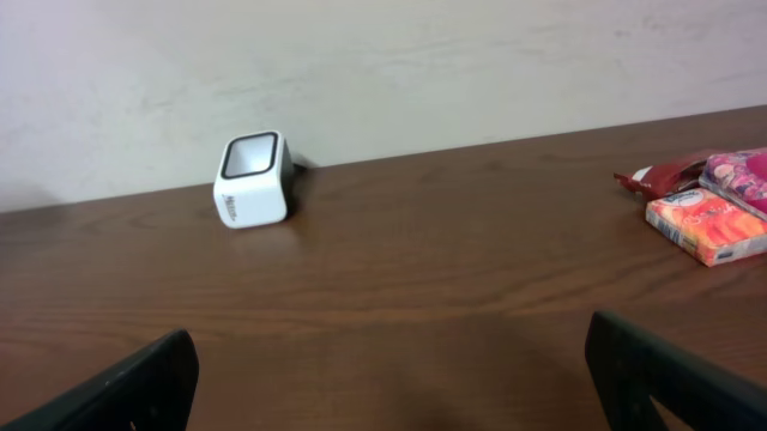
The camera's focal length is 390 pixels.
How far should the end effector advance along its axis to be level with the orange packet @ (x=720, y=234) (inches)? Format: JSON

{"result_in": 8.2}

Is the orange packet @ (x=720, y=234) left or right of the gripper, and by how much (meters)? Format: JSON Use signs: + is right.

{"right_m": 0.275}

